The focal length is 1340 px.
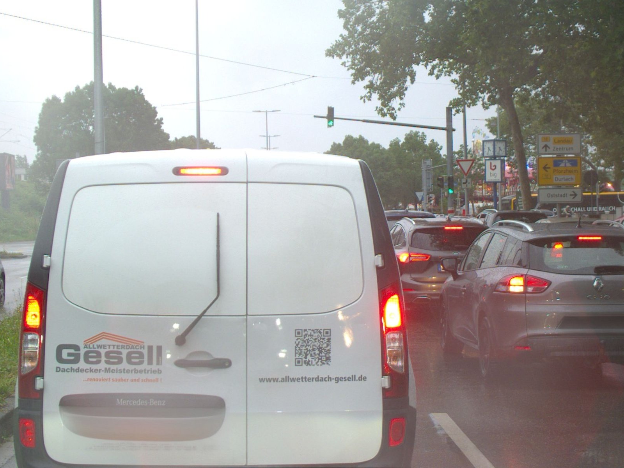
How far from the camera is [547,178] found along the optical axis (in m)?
43.5

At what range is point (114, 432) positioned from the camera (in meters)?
5.45

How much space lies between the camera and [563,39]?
3822cm

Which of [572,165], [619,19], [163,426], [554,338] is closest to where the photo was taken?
[163,426]

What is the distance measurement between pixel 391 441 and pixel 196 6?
1927mm

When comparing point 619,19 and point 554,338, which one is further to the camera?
point 619,19

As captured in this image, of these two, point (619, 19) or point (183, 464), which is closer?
point (183, 464)

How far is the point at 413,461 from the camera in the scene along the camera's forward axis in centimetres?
555

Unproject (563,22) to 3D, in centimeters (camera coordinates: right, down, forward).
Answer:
(713, -595, 3797)

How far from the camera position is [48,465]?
215 inches

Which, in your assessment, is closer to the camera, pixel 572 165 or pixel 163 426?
pixel 163 426

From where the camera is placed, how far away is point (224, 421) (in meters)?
5.46

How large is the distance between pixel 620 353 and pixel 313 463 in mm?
6382

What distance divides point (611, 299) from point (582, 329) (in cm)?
35

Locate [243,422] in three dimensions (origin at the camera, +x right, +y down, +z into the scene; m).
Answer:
(-0.28, 0.76, 5.44)

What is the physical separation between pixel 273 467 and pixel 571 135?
39313 millimetres

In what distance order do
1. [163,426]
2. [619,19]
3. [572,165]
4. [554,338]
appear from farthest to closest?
[572,165] → [619,19] → [554,338] → [163,426]

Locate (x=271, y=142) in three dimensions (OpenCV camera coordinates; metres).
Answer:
(-0.17, -0.38, 5.53)

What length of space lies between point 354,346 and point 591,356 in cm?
621

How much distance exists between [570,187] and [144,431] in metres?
39.3

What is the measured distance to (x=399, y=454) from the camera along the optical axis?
550 cm

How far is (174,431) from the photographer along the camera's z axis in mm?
5476

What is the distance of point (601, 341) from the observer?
11.3 meters
